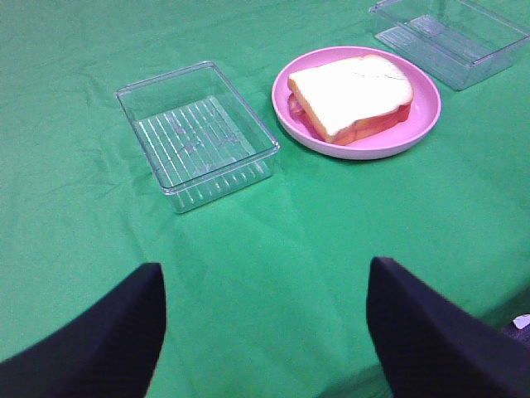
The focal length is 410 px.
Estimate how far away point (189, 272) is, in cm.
39.8
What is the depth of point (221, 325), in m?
0.364
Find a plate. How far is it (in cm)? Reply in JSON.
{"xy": [407, 133], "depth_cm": 50.8}
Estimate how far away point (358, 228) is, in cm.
42.7
